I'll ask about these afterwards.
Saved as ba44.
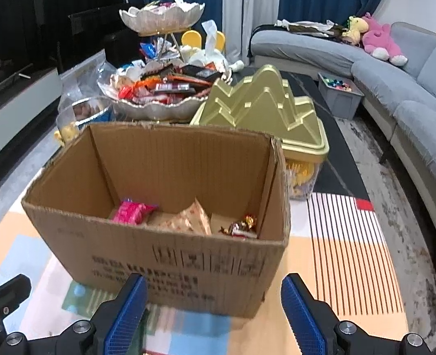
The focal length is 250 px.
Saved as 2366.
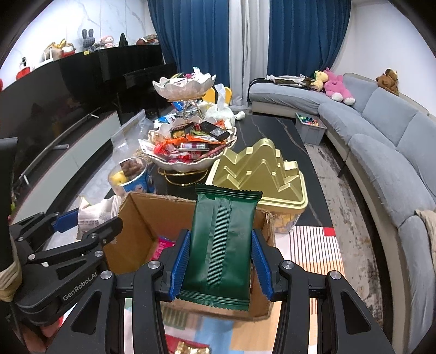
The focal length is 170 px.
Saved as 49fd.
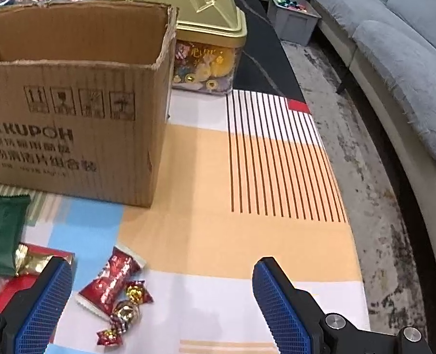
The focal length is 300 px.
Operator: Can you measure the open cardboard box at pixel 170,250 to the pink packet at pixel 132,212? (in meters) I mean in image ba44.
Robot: approx. 0.161 m
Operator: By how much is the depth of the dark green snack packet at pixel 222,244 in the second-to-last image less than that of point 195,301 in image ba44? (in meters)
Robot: 0.127 m
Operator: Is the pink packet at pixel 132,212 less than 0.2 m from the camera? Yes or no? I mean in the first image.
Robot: no
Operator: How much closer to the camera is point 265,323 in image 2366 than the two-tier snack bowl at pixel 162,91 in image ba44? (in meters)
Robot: 0.231 m
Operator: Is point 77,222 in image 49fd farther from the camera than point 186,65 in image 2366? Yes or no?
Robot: no
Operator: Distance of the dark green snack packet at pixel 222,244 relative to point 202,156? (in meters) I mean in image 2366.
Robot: approx. 0.346 m
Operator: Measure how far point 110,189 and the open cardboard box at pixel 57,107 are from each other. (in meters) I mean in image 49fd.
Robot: approx. 0.096 m
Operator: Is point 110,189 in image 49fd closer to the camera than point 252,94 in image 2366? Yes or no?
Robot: yes
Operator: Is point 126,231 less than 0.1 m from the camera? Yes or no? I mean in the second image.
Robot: no
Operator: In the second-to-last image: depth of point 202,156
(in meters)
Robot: approx. 0.428 m
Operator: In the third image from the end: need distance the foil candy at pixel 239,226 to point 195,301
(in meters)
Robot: approx. 0.119 m
